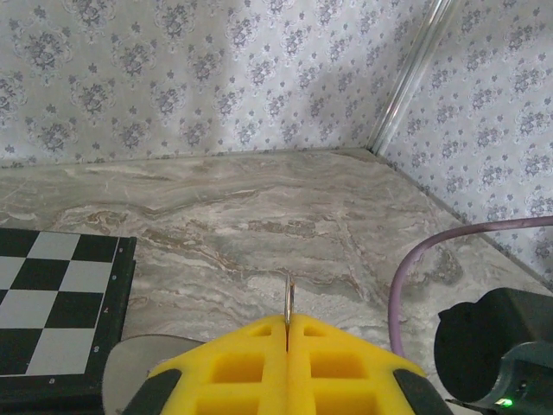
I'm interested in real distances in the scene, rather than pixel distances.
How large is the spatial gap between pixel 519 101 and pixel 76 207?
2.768 ft

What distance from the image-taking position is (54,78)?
0.477 m

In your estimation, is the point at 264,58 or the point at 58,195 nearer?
the point at 58,195

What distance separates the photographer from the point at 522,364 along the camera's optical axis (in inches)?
6.85

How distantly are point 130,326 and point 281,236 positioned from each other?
10.07 inches

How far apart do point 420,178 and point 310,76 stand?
412 mm

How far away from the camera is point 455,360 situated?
0.205 meters

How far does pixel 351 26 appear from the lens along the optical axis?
699 millimetres

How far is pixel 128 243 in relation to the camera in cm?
38.9

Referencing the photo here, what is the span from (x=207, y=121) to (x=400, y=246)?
1.407ft

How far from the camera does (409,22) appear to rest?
77.5 centimetres

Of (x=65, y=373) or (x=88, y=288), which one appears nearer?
(x=65, y=373)

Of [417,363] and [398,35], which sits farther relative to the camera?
[398,35]

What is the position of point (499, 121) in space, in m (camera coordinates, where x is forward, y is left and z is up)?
(0.732, -0.478, 0.189)

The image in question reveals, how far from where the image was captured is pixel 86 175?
0.526 meters

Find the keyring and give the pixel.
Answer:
[288,298]

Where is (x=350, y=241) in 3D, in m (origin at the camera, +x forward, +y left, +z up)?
(0.576, -0.118, -0.057)

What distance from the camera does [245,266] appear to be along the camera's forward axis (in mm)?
467
